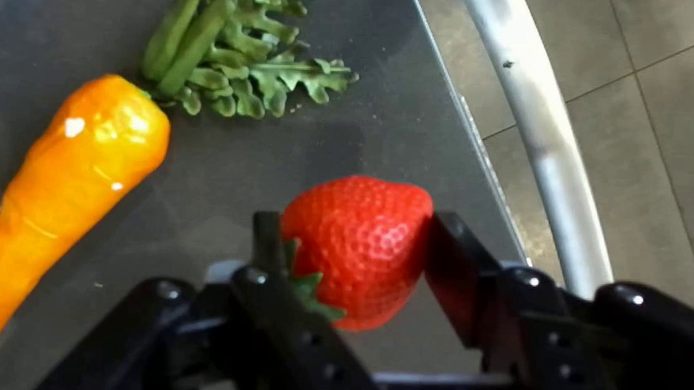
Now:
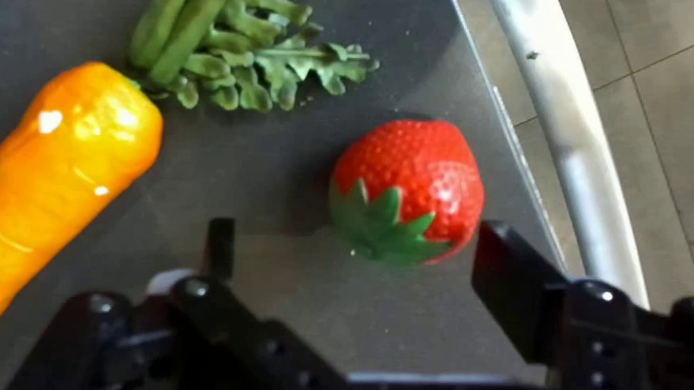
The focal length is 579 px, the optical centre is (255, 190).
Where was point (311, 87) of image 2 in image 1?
[300, 96]
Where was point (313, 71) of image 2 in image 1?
[300, 83]
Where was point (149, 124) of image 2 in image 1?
[158, 129]
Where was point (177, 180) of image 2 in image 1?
[183, 177]
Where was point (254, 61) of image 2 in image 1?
[249, 74]
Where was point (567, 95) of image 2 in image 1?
[540, 99]
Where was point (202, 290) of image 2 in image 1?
on the gripper
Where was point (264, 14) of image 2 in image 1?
[257, 34]
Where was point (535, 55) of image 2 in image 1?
[510, 64]
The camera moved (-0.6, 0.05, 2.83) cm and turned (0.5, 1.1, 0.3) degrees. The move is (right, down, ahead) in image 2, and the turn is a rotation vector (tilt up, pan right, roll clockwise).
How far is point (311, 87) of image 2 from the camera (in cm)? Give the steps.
Match in image 1: (300, 96)
Lens distortion: small
With the camera's turn undone = (300, 96) rotated by (-0.5, -1.1, -0.3) degrees = (288, 101)
Disparity in x = 288 - 311 = -23 px
Pixels from centre = 288 - 255 = 33 px
Depth = (focal length · move right - pixels from centre · move ahead) / disparity = (579 · (-0.6) - 33 · 2.83) / (-23) = (-347.4 - 93.39) / (-23) = -440.79 / (-23) = 19.2 cm
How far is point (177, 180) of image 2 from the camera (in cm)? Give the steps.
Match in image 1: (183, 177)
Lens distortion: small
With the camera's turn undone = (183, 177) rotated by (-0.5, -1.1, -0.3) degrees = (172, 182)
Disparity in x = 172 - 177 = -5 px, too small to triangulate
Estimated depth ≈ 20.8 cm
